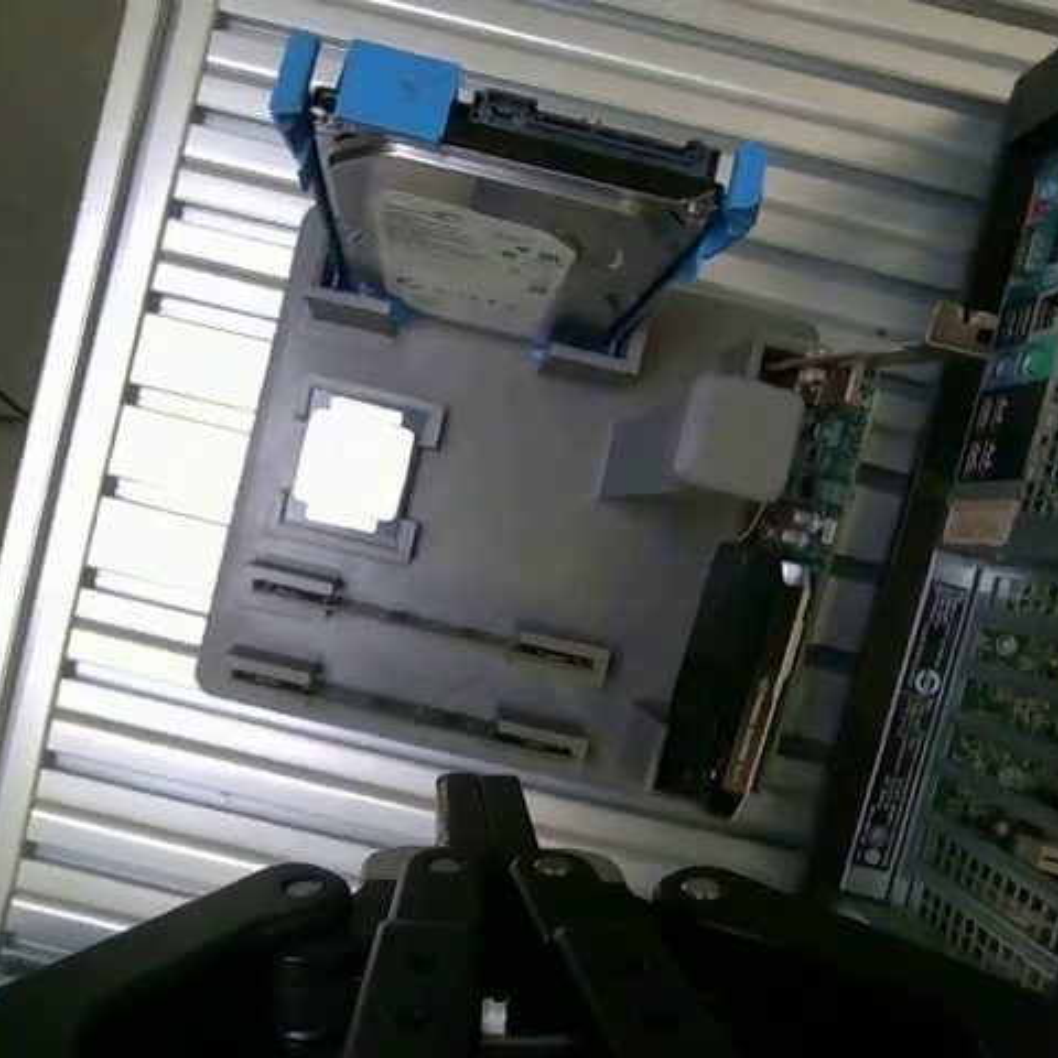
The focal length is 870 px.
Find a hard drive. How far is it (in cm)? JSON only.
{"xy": [514, 234], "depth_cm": 24.1}
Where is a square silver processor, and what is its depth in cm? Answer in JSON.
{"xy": [353, 466], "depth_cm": 34.2}
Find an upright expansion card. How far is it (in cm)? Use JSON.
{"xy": [770, 640], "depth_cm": 28.3}
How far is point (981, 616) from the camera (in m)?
0.334
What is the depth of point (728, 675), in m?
0.298
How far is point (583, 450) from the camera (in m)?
0.355
